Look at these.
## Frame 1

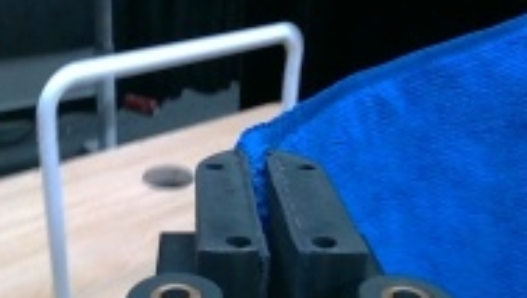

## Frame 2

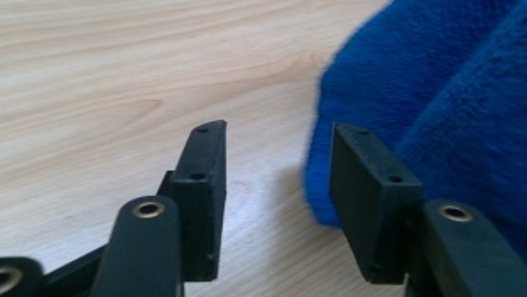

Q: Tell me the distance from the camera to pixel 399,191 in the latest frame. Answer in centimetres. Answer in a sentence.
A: Pixel 399,191 in the latest frame appears at a camera distance of 7.5 centimeters.
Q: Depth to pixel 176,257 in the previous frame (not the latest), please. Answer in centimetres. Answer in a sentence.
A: Along the camera's viewing axis, pixel 176,257 in the previous frame (not the latest) is 8.4 centimeters out.
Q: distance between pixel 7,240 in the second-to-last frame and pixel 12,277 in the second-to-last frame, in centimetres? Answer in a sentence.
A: A straight line from pixel 7,240 in the second-to-last frame to pixel 12,277 in the second-to-last frame would be 4.9 centimeters long.
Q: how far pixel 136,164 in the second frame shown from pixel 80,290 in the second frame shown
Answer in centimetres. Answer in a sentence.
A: Pixel 136,164 in the second frame shown and pixel 80,290 in the second frame shown sit about 10.9 centimeters from each other.
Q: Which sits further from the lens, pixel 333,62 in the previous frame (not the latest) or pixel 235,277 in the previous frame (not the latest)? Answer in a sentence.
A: Of pixel 235,277 in the previous frame (not the latest) and pixel 333,62 in the previous frame (not the latest), the one sitting further away is pixel 333,62 in the previous frame (not the latest).
